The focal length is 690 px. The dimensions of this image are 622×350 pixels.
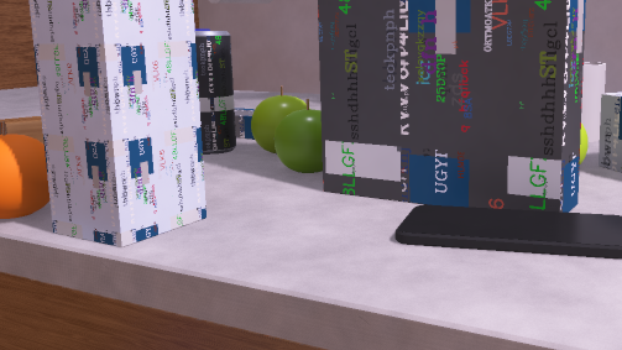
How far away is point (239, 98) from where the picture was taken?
1358 millimetres

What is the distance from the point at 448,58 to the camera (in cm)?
49.9

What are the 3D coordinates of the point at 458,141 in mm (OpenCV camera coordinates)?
(110, -25, 507)

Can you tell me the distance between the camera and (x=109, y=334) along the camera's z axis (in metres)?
2.063

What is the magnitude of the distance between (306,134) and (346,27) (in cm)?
12.2

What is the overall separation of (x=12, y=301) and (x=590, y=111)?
82.30 inches

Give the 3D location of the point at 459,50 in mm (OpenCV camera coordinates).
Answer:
(108, -91, 492)

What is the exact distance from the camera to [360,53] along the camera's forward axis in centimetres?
54.1

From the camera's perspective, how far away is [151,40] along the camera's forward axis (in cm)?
46.4

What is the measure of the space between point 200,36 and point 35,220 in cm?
29.1

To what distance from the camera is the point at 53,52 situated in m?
0.464

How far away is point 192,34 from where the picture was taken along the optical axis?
0.492m

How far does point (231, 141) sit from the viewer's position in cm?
78.7

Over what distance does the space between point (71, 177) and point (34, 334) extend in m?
1.791

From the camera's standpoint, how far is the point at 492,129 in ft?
1.605

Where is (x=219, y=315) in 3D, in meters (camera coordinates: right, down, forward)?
(-0.051, 0.080, 0.406)
